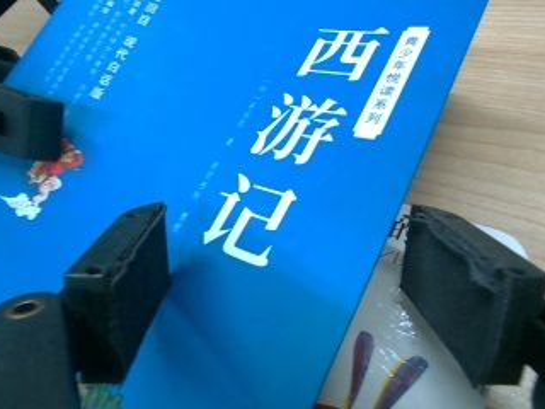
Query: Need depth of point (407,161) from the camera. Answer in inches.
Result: 3.8in
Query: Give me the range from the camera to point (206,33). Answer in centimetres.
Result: 14.9cm
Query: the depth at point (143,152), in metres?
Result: 0.133m
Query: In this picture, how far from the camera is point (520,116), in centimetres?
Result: 14.1cm
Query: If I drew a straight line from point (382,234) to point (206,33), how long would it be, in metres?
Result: 0.115m
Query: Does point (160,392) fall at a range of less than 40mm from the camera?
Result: no
